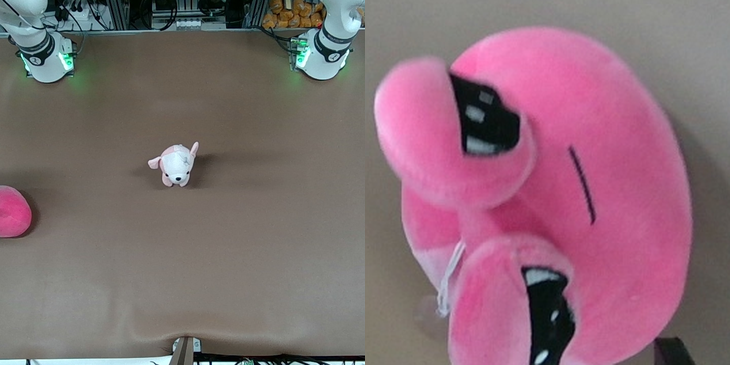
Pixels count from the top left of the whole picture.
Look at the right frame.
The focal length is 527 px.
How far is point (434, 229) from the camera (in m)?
0.233
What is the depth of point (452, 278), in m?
0.232
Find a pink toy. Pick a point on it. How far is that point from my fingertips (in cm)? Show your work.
Where the fingertips would meet: at (500, 349), depth ≈ 16.4 cm
Pink toy: at (547, 205), depth ≈ 20.5 cm
Forward = object depth − fingertip depth = 20.5 − 16.4 = 4.1 cm
Right of the fingertips ≈ 1.6 cm
Down from the fingertips ≈ -4.1 cm
Distance = √(forward² + right² + down²) = √(4.1² + 1.6² + (-4.1)²) = 6.0 cm
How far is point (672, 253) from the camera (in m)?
0.250
